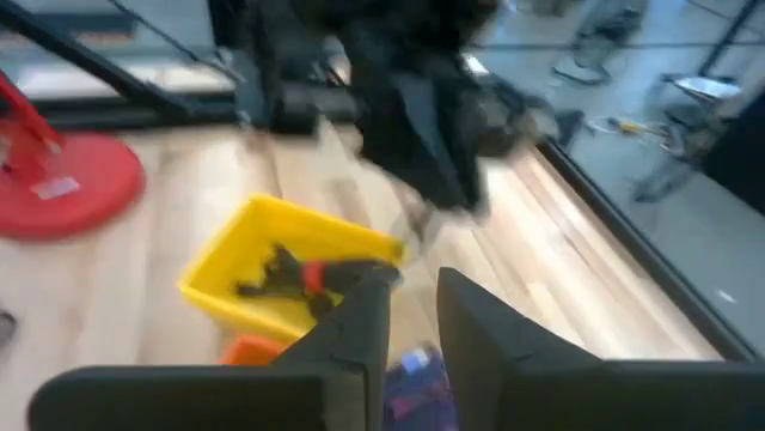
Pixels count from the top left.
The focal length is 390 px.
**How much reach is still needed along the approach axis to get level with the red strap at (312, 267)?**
To be level with the red strap at (312, 267), the gripper must still advance 20.2cm.

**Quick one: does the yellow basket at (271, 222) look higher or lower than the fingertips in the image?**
The yellow basket at (271, 222) is higher in the image.

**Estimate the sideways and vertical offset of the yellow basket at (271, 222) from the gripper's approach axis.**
In the gripper's own frame, pointing the fingers straight at the yellow basket at (271, 222) calls for a shift of 11.3cm left and 7.7cm down.

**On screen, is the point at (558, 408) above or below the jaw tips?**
In the picture, the point at (558, 408) is below the jaw tips.

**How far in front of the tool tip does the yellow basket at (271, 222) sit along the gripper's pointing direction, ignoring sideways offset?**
The approach depth from the fingertips to the yellow basket is about 24.5cm.

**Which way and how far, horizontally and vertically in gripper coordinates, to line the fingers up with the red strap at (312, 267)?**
Aligning the claw with the red strap at (312, 267) in gripper coordinates takes 6.9cm left and 10.2cm down.

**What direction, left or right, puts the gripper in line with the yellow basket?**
Measured against the claw, the yellow basket lies left.

